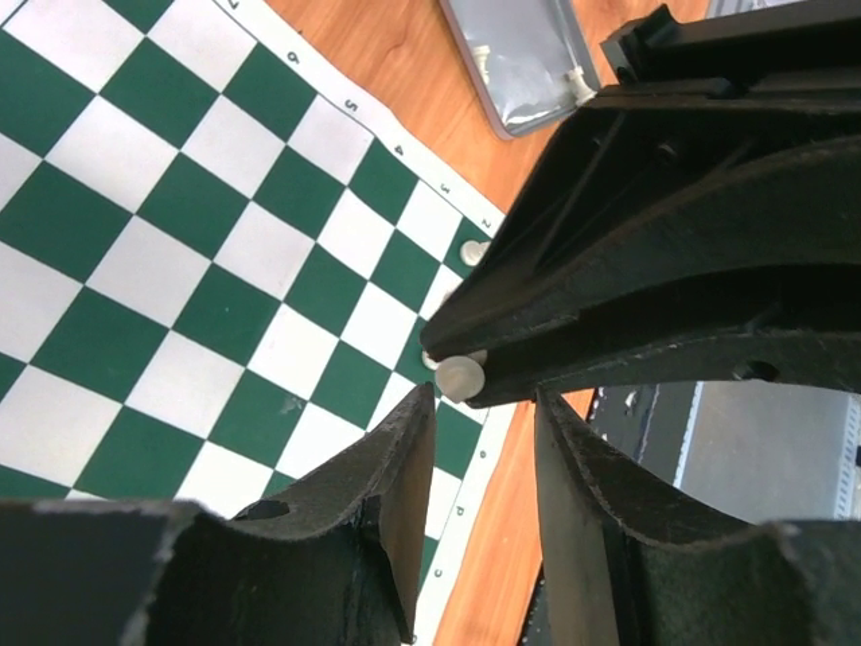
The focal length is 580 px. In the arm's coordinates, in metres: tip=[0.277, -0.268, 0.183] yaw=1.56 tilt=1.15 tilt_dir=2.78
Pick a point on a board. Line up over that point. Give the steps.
Board: at (191, 225)
Where the gripper would land: (463, 397)
Gap right in the picture ≈ -0.043 m
Gap up in the picture ≈ 0.081 m
Picture right, in the arm's axes = (cos(yaw), sin(yaw)) = (cos(1.56), sin(1.56)) = (0.011, 1.000)
Picture up, in the arm's axes = (-sin(yaw), cos(yaw)) = (-1.000, 0.011)
Move = gap right * picture right + gap up * picture up = -0.043 * (0.011, 1.000) + 0.081 * (-1.000, 0.011) = (-0.081, -0.042) m
Target = tip + move = (0.277, -0.268) + (-0.081, -0.042) = (0.196, -0.310) m
Length of the move = sqrt((-0.081)^2 + (-0.042)^2) = 0.091 m
Lined up before moving (within 0.02 m)? 0.091 >= 0.02, so no
